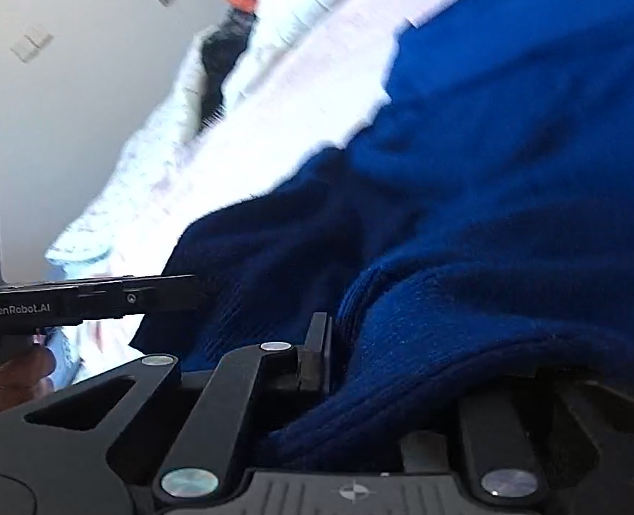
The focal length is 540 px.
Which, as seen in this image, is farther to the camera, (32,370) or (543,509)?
(32,370)

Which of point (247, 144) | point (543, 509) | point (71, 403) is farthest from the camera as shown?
point (247, 144)

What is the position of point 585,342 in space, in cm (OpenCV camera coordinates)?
(4.6, 1.6, 8.6)

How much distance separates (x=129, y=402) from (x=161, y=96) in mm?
2431

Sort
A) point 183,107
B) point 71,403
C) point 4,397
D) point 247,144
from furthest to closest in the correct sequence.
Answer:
point 183,107
point 247,144
point 4,397
point 71,403

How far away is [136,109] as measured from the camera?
226.1 cm

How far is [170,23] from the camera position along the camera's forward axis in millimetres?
2247

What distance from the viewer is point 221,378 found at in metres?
0.088

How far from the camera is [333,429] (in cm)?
8.4

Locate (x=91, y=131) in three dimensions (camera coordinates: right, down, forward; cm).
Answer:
(-100.0, -52.9, 220.3)

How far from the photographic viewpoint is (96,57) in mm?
2147

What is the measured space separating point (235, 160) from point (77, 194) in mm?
1783

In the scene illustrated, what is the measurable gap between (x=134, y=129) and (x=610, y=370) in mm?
2417

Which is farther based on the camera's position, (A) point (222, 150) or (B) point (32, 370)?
(A) point (222, 150)

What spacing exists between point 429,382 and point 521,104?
0.267m

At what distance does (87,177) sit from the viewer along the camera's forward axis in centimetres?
223.3

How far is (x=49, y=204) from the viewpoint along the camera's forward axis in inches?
86.20

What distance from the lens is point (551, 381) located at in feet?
0.263

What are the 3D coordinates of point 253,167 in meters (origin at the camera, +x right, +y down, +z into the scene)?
(-0.077, -0.108, 0.648)

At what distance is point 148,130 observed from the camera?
1.469 m

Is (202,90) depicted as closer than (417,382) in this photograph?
No

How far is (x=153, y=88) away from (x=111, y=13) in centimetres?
40.6

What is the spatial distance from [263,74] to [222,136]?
26.0 cm
